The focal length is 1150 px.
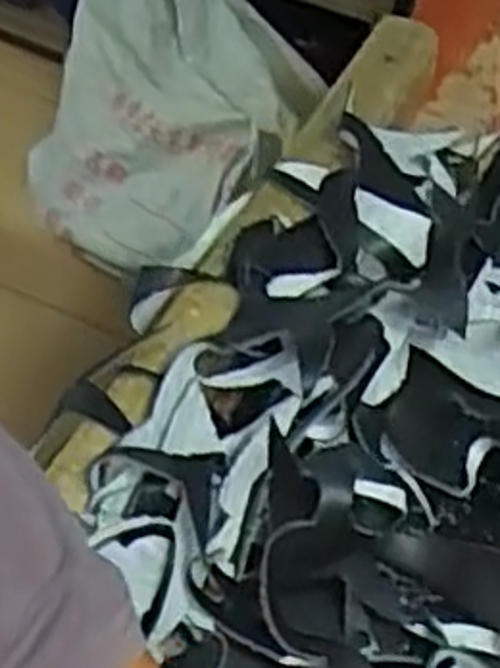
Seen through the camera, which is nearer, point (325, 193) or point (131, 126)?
point (325, 193)

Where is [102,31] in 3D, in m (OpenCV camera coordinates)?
(-0.217, -0.443, 1.769)

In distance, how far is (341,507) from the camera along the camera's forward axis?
1.627 ft

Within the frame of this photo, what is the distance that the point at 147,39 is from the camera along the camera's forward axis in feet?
5.80

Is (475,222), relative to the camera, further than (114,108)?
No

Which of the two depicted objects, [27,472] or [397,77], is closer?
[27,472]

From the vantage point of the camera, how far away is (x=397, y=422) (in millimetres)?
589

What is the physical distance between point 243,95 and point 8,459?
1.45 metres

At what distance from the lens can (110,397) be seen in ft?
1.74

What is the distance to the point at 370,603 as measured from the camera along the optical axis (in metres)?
0.52

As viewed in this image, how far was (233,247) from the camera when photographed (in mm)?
592

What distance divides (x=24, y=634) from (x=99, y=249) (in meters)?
1.53

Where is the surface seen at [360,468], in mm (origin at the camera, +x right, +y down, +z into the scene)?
(49, 59, 502)

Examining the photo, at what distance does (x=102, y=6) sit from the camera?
69.69 inches

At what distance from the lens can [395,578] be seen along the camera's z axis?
0.53 metres

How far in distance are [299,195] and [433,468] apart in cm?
16.3

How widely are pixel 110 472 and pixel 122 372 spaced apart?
60 mm

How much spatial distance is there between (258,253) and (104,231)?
4.075 ft

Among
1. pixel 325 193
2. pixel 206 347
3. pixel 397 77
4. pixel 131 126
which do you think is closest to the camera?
pixel 206 347

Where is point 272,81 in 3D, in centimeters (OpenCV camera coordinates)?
(3.4, -37.7, 178.6)

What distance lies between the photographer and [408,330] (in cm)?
59.3

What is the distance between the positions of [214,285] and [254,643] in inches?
7.14

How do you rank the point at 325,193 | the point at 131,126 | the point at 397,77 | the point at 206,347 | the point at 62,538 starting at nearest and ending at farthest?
1. the point at 62,538
2. the point at 206,347
3. the point at 325,193
4. the point at 397,77
5. the point at 131,126
